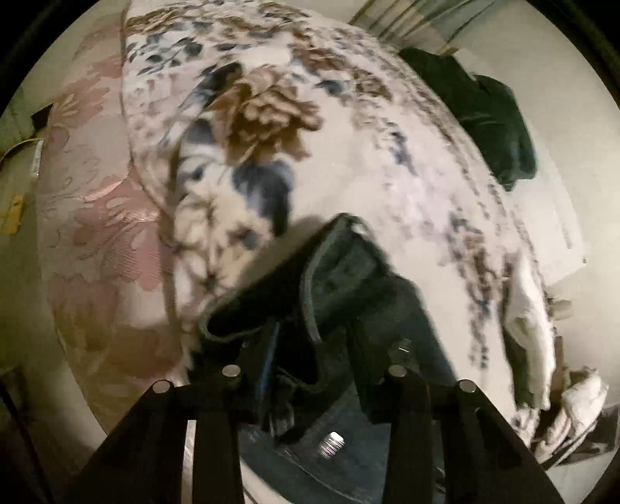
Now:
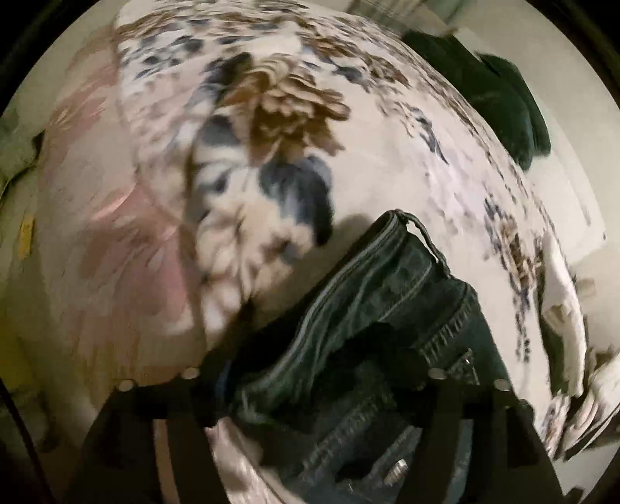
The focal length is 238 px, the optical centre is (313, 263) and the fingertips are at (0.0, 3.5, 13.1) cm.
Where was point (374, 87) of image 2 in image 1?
[352, 101]
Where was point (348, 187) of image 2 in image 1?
[308, 190]
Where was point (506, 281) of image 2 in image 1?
[463, 288]
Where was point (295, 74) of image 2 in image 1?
[278, 85]
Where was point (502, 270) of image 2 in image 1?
[459, 278]
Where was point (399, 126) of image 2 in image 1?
[368, 139]
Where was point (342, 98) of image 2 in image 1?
[318, 110]
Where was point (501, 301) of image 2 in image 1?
[454, 305]
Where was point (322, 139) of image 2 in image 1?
[292, 146]
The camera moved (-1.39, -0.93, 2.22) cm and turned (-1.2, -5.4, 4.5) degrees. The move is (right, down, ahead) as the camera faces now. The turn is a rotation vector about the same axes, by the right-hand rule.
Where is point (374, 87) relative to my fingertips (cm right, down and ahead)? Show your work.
In image 1: (352, 101)
Lens distortion: too large to triangulate
Estimated depth ≈ 21.0 cm
Right of the camera ≈ 6.9 cm
Down from the camera ≈ -20.0 cm
From the fingertips = (right, down, depth) - fingertips = (6.9, -20.0, 21.0) - (0.0, 3.5, 13.1) = (6.9, -23.5, 7.9) cm
Between the fingers? no
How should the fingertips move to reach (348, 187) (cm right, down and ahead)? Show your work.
In image 1: (308, 190)
Lens distortion: too large to triangulate
Estimated depth ≈ 13.7 cm
Right of the camera ≈ 2.1 cm
Down from the camera ≈ -4.5 cm
From the fingertips = (right, down, depth) - fingertips = (2.1, -4.5, 13.7) - (0.0, 3.5, 13.1) = (2.1, -8.0, 0.6) cm
Between the fingers? no
